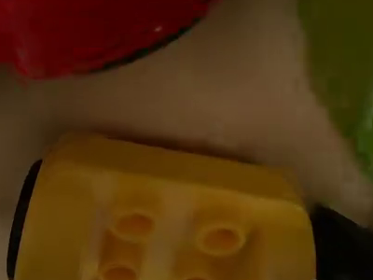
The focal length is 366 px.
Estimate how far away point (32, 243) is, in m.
0.069
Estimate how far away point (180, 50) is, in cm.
7.2
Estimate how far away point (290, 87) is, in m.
0.077
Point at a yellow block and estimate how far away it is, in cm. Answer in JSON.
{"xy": [166, 242], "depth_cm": 7.1}
